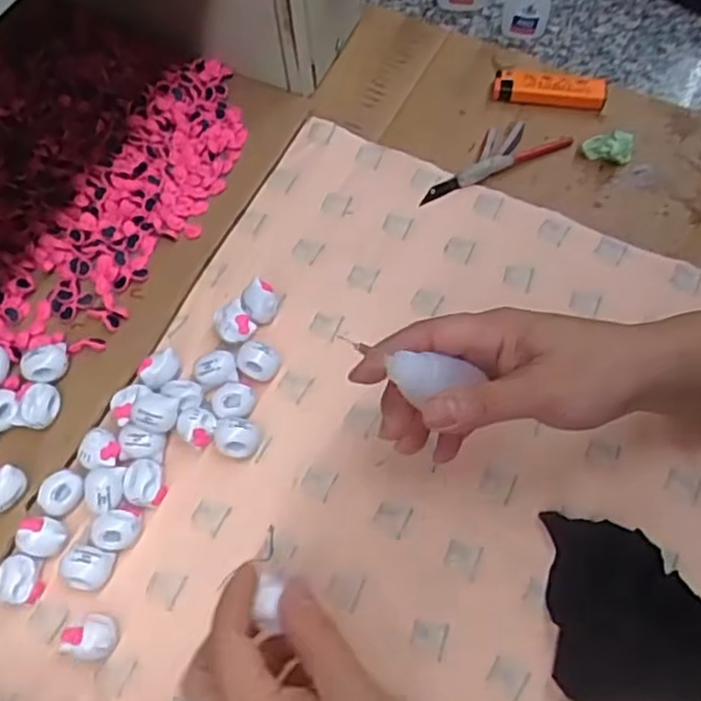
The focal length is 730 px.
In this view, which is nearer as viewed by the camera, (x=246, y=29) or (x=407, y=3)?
(x=407, y=3)

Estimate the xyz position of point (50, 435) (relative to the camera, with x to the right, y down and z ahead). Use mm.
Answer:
(-169, 48, 410)

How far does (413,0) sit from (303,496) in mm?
397

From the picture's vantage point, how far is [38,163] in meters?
0.478

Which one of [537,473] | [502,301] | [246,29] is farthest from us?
[246,29]

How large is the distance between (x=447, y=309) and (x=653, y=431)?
13.8 centimetres

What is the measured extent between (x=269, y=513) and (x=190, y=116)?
0.898ft

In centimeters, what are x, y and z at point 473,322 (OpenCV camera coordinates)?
(5.8, -1.3, 34.2)

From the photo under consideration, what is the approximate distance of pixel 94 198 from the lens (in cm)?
46.8

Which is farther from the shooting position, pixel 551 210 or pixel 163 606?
pixel 551 210

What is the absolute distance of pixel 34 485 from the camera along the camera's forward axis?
1.312ft

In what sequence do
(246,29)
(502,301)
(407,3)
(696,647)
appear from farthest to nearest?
(246,29) > (407,3) > (502,301) > (696,647)

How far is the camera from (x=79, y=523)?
0.400m

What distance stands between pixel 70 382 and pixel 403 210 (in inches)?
9.24

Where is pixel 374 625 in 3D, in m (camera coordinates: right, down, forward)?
(0.012, 0.141, 0.373)

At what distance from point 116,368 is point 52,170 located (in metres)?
0.151

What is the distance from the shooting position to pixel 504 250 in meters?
0.467

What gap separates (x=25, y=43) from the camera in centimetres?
51.1

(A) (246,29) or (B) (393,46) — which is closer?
(B) (393,46)

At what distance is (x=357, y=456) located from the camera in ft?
1.354

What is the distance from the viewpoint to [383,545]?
0.389 m

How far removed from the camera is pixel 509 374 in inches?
13.24

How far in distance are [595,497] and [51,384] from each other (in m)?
0.310
